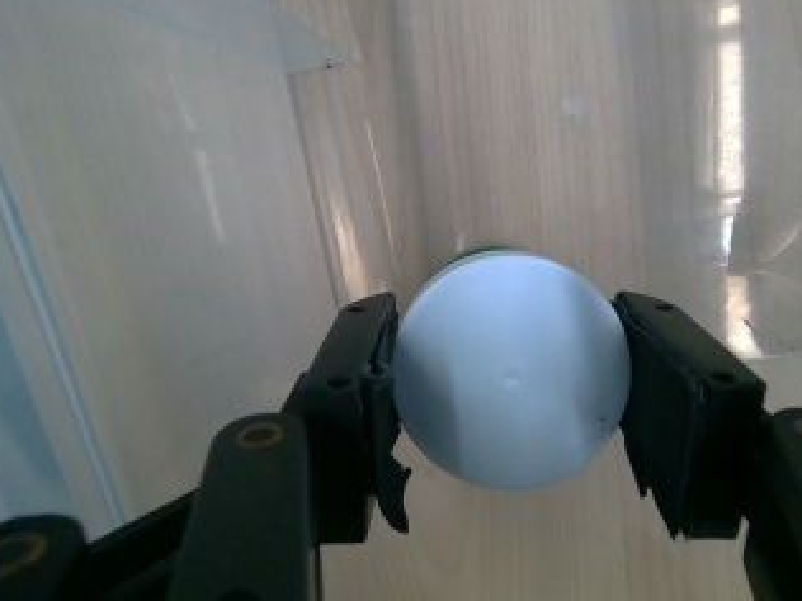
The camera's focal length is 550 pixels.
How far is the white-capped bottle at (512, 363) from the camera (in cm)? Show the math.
Physical span ≈ 3.9 cm
Edges: (512, 252), (512, 488)
Apparent span = 488 - 252 = 236 px
Distance from the camera = focal length × physical span / apparent span = 550 × 3.9 / 236 = 9.1 cm
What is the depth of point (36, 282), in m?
0.149
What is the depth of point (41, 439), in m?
0.162
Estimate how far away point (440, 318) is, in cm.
9.1
